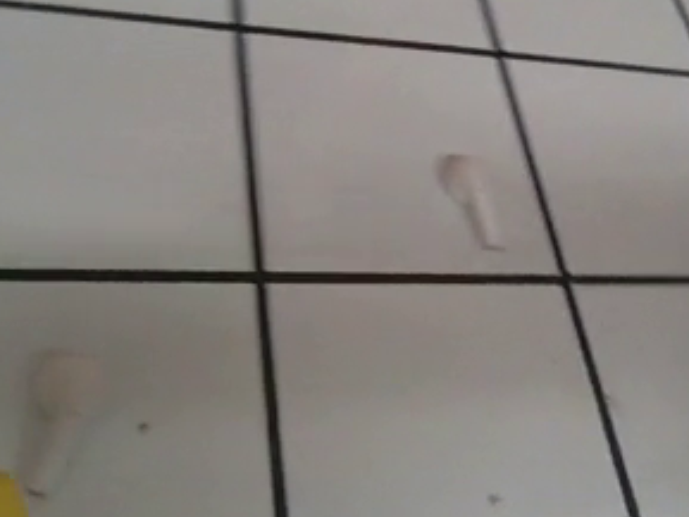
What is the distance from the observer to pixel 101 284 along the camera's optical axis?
10.41 inches

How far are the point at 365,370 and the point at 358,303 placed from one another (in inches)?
0.85

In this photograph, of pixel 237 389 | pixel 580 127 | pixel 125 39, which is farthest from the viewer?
pixel 580 127

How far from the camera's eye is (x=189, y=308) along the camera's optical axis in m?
0.267

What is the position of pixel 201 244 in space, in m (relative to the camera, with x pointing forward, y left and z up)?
(0.279, 0.041, 0.005)

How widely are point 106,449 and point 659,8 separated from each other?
295 millimetres

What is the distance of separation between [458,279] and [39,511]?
5.26 inches

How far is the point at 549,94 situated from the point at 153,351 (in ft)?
0.589

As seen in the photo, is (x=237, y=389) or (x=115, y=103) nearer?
(x=237, y=389)

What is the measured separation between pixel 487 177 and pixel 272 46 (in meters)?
0.087

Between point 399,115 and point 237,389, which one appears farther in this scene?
point 399,115

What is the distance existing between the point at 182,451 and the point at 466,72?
175mm

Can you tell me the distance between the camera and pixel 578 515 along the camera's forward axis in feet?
0.858

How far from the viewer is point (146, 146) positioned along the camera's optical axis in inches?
11.50

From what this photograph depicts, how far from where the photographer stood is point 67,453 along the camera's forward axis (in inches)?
9.42

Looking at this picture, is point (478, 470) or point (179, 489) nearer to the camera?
point (179, 489)

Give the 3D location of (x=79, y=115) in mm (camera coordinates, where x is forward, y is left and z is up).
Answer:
(293, 80, 44)

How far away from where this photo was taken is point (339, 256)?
28.8cm

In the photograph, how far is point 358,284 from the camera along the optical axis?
11.19 inches

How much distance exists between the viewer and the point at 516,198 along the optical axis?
1.043ft

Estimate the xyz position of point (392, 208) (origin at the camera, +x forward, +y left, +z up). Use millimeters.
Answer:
(303, -16, 16)

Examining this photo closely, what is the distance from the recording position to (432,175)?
31.5 centimetres

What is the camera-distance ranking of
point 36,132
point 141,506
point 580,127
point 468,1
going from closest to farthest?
1. point 141,506
2. point 36,132
3. point 580,127
4. point 468,1
